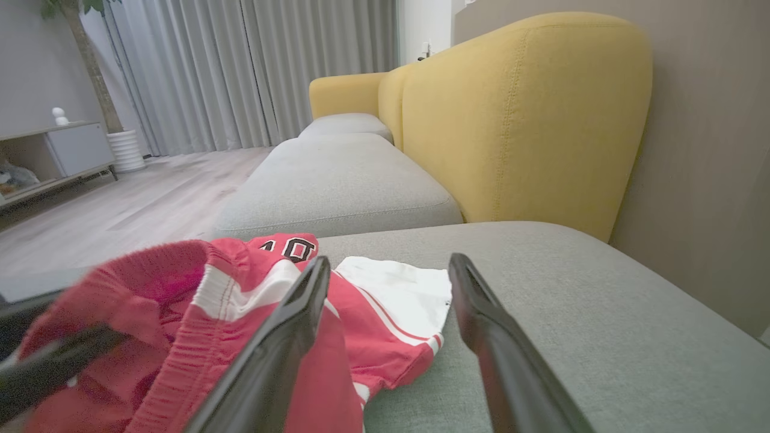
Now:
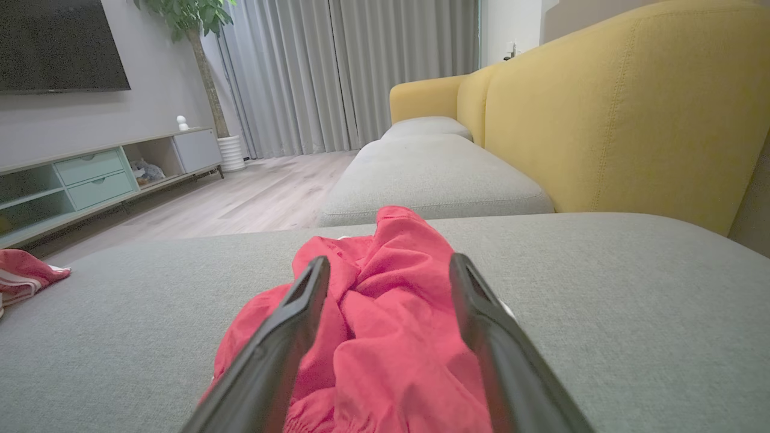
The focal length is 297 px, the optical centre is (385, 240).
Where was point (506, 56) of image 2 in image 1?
[421, 56]
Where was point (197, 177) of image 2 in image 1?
[84, 180]
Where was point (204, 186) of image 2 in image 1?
[93, 191]
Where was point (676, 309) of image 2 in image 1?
[557, 339]
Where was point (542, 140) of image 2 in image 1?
[449, 145]
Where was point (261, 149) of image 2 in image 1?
[166, 145]
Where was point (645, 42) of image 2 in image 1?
[534, 53]
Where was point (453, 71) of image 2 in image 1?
[374, 66]
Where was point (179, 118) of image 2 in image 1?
[56, 110]
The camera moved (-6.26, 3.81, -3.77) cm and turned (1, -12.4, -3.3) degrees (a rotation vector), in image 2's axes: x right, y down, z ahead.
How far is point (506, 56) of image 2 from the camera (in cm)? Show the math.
Same point in image 1: (421, 56)
Lens distortion: small
Without the rotation = (421, 56) rotated by (-1, 12.4, 3.3) degrees = (499, 58)
Shift in x = 499 - 506 = -7 px, too small to triangulate
Estimated depth ≈ 214.6 cm
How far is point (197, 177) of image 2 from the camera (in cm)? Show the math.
Same point in image 1: (84, 180)
Lens distortion: too large to triangulate
Estimated depth ≈ 309.5 cm
